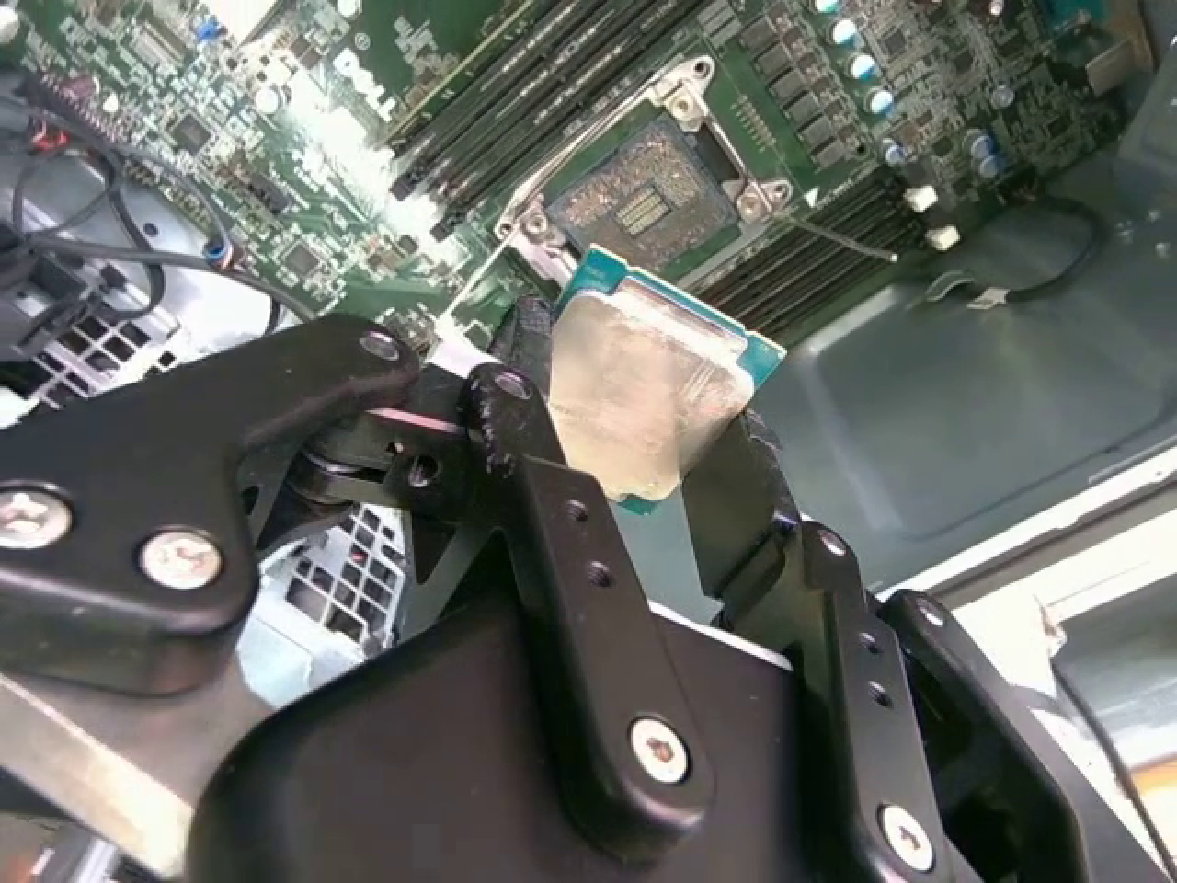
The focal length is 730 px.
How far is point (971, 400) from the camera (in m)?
0.243
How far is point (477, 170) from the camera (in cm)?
27.7
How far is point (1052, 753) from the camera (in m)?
0.092
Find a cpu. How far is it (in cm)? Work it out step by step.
Position in the image: (642, 379)
Opposite edges: (552, 336), (718, 435)
Size in the image = √((718 - 552)² + (435 - 336)²) = 193 px
Actual size ≈ 4.0 cm
Depth = focal length · actual size / size in the image = 730 · 4.0 / 193 = 15.1 cm
